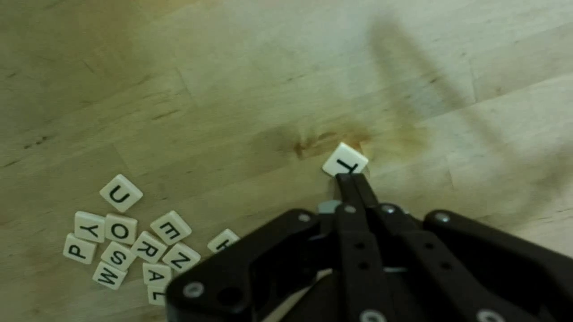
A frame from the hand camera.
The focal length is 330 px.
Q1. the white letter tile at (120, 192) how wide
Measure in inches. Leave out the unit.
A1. 0.7

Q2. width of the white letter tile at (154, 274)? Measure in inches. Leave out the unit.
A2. 0.8

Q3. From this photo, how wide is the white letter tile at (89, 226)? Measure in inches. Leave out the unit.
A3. 0.7

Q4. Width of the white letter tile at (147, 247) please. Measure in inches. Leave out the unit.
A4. 0.7

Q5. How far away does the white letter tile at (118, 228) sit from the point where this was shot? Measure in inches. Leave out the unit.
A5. 8.1

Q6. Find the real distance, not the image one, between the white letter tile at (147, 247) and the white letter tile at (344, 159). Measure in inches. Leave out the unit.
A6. 5.4

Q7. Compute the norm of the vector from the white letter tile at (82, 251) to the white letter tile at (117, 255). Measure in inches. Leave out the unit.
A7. 0.9

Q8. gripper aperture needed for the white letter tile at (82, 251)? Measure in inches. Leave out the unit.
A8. 0.8

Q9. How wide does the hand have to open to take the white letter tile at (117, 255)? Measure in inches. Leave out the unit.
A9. 0.7

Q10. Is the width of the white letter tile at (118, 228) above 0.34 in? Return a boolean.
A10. True

